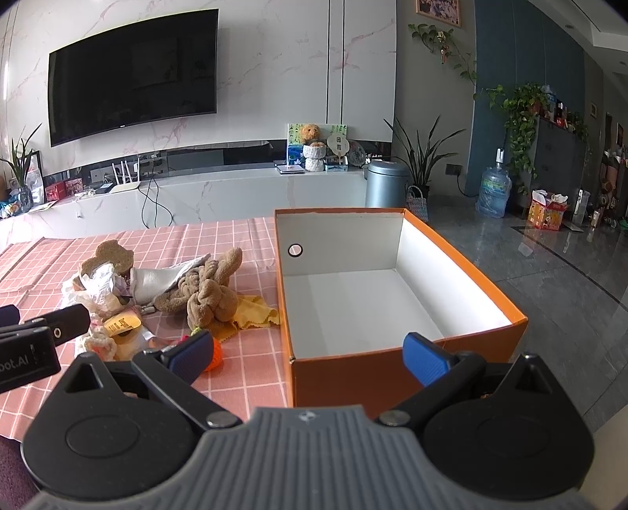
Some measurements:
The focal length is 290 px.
how far away is the spot at (x=486, y=96) from the camera in this shot
A. 2.89 metres
B. 4.73 metres
C. 1.07 metres
D. 1.76 metres
=> D
Does the camera see the spot at (x=367, y=155) at a greater distance than the orange box seen at (x=393, y=298)?
A. Yes
B. No
=> A
Which has more distance from the camera: the spot at (x=446, y=326) or the spot at (x=254, y=181)?
A. the spot at (x=446, y=326)
B. the spot at (x=254, y=181)
=> B
For the yellow cloth seen at (x=251, y=314) and the spot at (x=546, y=290), which is farther from the camera?
A. the spot at (x=546, y=290)
B. the yellow cloth seen at (x=251, y=314)
=> A
